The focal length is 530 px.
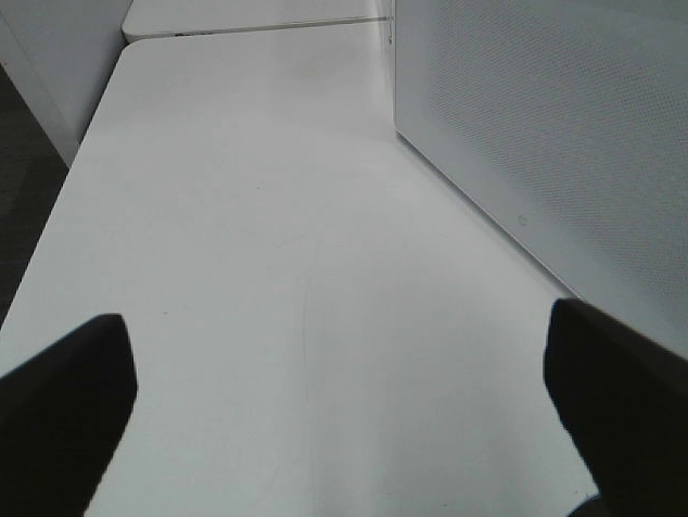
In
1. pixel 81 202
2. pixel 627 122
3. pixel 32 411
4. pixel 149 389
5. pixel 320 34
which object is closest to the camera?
pixel 32 411

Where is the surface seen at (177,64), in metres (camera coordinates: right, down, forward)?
(-0.207, -0.241, 0.658)

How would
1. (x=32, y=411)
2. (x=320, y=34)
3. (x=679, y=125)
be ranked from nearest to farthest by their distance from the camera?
(x=32, y=411)
(x=679, y=125)
(x=320, y=34)

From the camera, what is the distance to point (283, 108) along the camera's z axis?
590mm

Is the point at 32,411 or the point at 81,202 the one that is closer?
the point at 32,411

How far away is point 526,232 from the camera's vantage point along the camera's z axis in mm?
427

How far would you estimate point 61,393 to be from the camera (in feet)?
0.301

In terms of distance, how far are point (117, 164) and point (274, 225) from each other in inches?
7.67

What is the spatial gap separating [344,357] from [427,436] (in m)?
0.080

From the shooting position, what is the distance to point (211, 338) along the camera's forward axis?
0.421m

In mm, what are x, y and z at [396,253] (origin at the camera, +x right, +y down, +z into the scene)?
(45, -4, 457)

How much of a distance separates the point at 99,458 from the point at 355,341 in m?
0.310

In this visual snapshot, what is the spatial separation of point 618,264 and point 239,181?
0.338 metres

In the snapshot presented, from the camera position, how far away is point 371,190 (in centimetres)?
50.3

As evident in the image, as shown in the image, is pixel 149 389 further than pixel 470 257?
No

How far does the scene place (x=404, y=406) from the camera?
0.377 meters

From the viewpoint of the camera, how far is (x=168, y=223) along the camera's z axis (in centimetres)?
49.8

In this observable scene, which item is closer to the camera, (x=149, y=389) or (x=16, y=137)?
(x=149, y=389)

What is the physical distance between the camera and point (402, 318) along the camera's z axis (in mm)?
418

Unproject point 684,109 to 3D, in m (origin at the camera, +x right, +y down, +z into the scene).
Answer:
(0.167, -0.073, 0.263)

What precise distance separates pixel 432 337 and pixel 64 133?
0.450 m

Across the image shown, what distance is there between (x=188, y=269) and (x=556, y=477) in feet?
1.042

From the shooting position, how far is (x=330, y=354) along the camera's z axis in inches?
15.92
